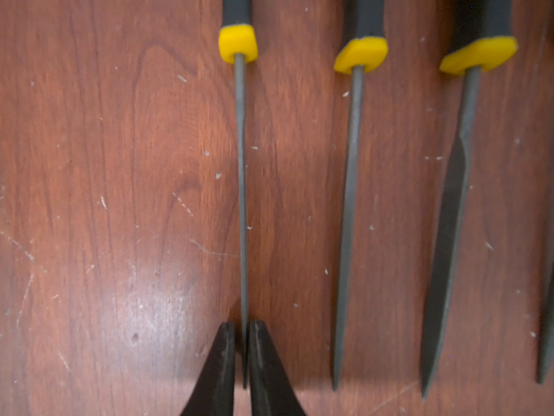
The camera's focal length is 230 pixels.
Question: In this picture, how far from the camera is the spot at (55, 113)?
Answer: 3.2 in

Question: Depth ordering question: the spot at (45, 85) in front of the spot at (510, 286) relative to the camera?
Answer: Yes

Question: From this vantage point, how far off is the spot at (240, 204)?
Answer: 3.4 in

Question: What's the z-distance of the spot at (198, 67) from the camera?
Answer: 3.3 in

Question: What is the true 3D distance from the spot at (198, 67) to the spot at (240, 204)?
Answer: 2.0 in

Question: Can you estimate how far the spot at (141, 50) is from the spot at (55, 113)?
Answer: 1.6 in

Question: From the spot at (341, 251), how far is the spot at (45, 85)?
Answer: 5.2 in

Question: how far away is the spot at (141, 50) from the camera in this shot
Answer: 3.2 in

